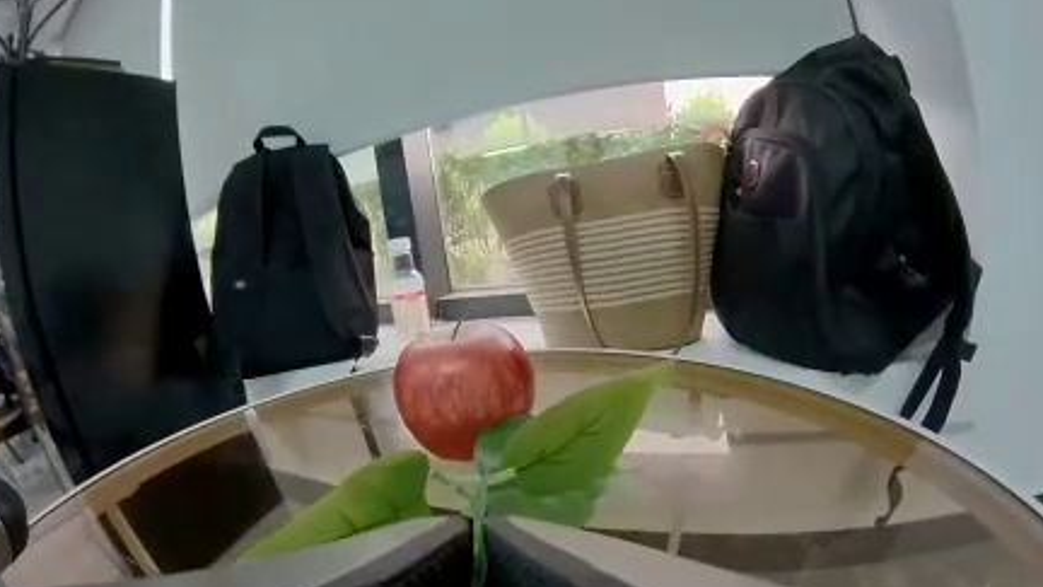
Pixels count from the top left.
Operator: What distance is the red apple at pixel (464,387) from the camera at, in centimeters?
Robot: about 18.6 cm
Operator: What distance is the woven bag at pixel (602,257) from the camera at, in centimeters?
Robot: about 47.4 cm
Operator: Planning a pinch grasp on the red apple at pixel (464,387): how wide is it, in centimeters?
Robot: about 7.7 cm
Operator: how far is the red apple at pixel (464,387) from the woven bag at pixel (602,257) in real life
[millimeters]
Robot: about 361 mm
